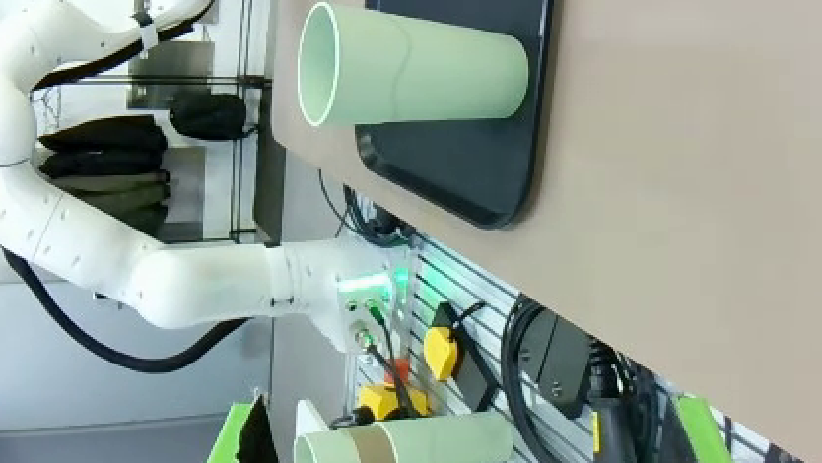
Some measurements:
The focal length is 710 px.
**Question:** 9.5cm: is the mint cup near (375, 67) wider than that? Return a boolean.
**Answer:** False

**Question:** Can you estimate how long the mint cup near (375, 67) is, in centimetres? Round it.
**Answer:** 17cm.

